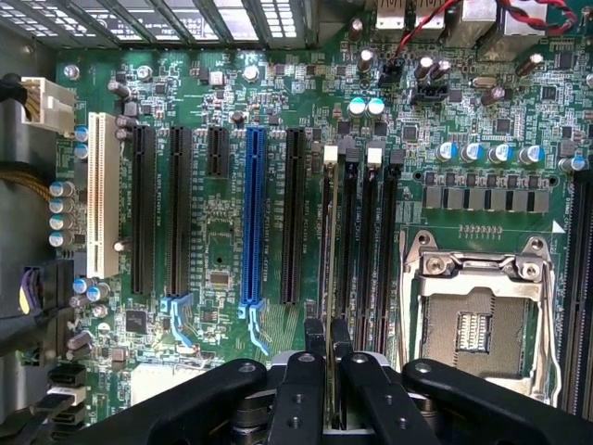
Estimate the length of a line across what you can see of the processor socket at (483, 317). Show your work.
Actual size ~ 7.5 cm
Edge pixels: (399, 313), (552, 321)
Apparent size = sqrt((552 - 399)**2 + (321 - 313)**2) = 153 px
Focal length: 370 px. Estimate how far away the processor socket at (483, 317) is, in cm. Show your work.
Depth = focal length * actual size / apparent size = 370 * 7.5 / 153 = 18.1 cm
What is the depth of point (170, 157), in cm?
18.7
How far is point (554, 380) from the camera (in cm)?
18.1
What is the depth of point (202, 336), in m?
0.200
